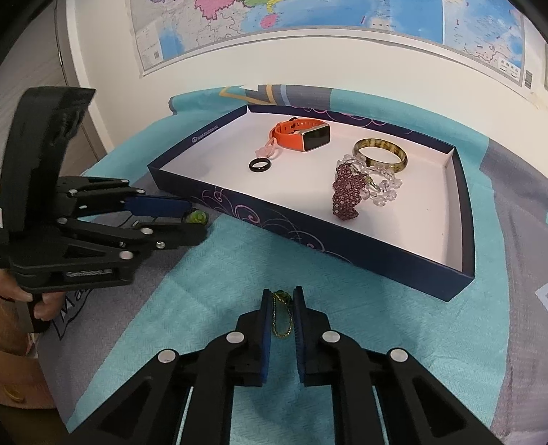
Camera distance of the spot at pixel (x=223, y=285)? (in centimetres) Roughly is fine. From where the picture was taken, the spot at pixel (x=223, y=285) is about 14 centimetres away.
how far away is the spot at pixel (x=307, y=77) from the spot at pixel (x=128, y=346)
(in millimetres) The distance of the spot at pixel (x=128, y=346) from the spot at pixel (x=307, y=77) is about 416 millimetres.
